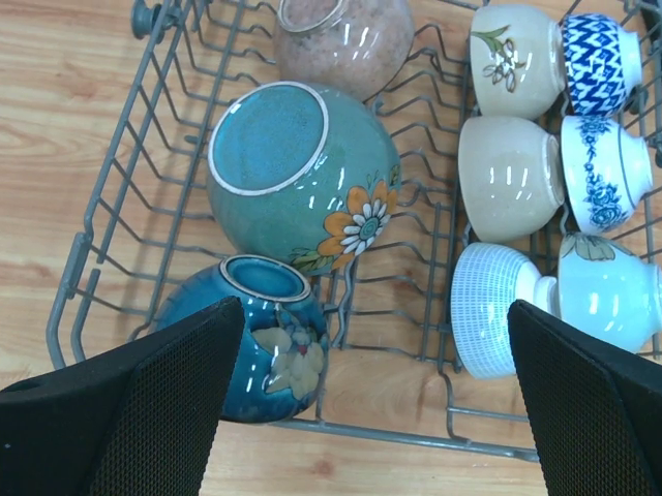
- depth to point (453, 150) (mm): 445
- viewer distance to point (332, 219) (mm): 300
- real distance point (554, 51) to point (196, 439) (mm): 400
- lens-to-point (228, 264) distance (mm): 297
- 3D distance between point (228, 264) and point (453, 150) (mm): 265
